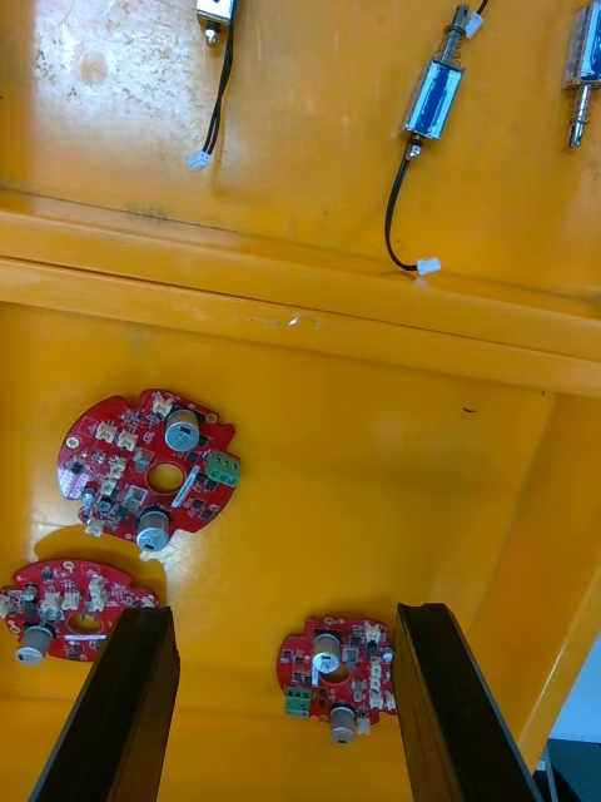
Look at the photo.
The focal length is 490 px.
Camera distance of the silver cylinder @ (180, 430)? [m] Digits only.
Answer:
0.233
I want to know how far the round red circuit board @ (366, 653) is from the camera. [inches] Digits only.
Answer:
11.9
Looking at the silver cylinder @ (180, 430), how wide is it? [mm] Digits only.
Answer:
15
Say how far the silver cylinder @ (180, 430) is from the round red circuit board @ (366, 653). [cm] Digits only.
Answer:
18.7
